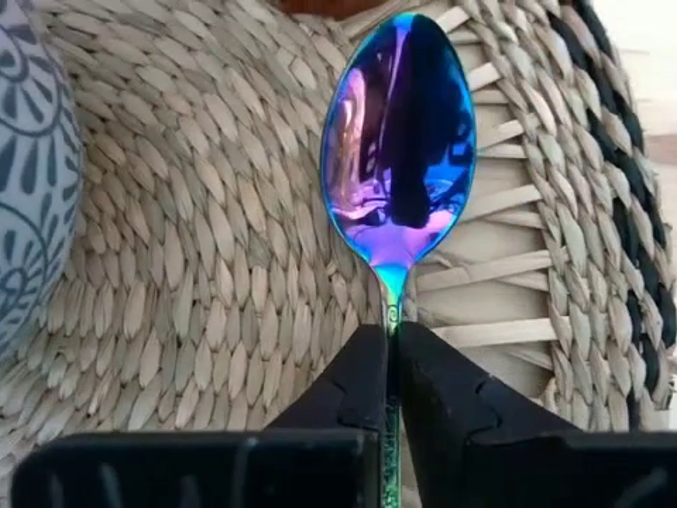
Question: How far back from the lens is the iridescent blue-purple metal spoon at (398,137)? No need to be exact. Say it as you would aloud.
Answer: One hundred two millimetres.

Question: How far would I have to move to get from point (646,219) to the iridescent blue-purple metal spoon at (398,137) in a straight line? No need to be exact. Say it as you would aloud.
Answer: Sixty-seven millimetres.

Question: Estimate depth: point (294,366). No need to be exact. Say it as you would aloud.
Answer: One hundred fourteen millimetres.

Question: How far from point (203,345) is point (653,247)? No need to be exact. Say it as you would aloud.
Answer: One hundred fifteen millimetres.

